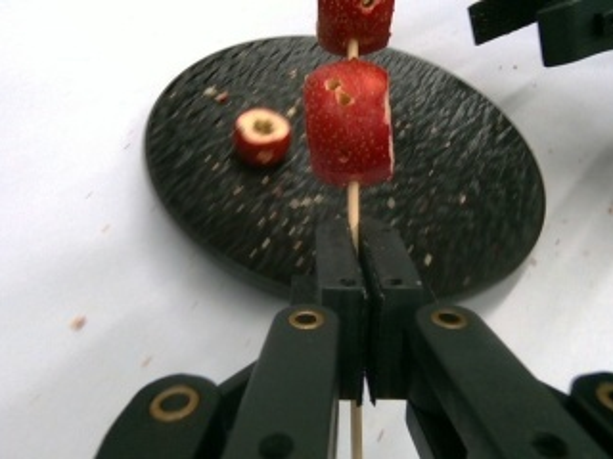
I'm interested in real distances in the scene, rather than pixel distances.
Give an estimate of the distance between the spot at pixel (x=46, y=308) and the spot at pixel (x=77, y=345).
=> ~22 mm.
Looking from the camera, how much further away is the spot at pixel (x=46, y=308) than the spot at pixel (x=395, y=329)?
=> ~90 mm.
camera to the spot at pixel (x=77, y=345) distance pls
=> ~158 mm.
